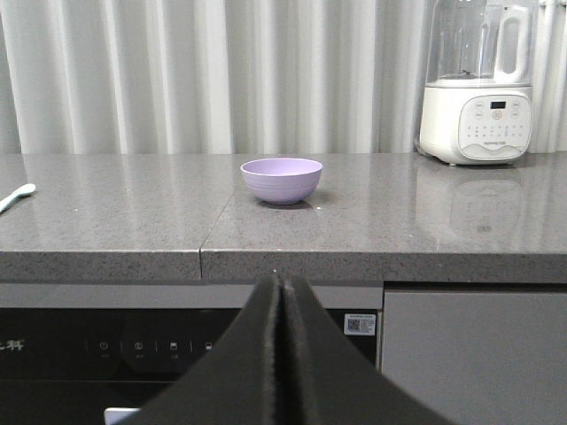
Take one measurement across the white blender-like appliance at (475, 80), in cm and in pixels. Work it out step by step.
Physical size ≈ 22.4 cm
Endpoints: (427, 79), (530, 83)
Size in the image = √((530 - 427)² + (83 - 79)²) = 103 px
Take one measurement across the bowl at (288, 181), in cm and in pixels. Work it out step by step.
Physical size ≈ 11.3 cm
Endpoints: (244, 181), (318, 181)
Size in the image = 318 - 244 = 74 px
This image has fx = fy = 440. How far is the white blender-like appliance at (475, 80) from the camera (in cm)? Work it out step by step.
Distance from the camera = focal length · physical size / size in the image = 440 · 22.4 / 103 = 95.7 cm
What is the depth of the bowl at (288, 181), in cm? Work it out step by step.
Distance from the camera = focal length · physical size / size in the image = 440 · 11.3 / 74 = 67.2 cm
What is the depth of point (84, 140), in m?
1.162
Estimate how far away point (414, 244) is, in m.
0.535
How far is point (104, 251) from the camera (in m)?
0.532
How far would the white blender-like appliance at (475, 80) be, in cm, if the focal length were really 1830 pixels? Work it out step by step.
Distance from the camera = focal length · physical size / size in the image = 1830 · 22.4 / 103 = 398.0 cm
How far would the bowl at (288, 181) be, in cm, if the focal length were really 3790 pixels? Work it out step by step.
Distance from the camera = focal length · physical size / size in the image = 3790 · 11.3 / 74 = 578.7 cm
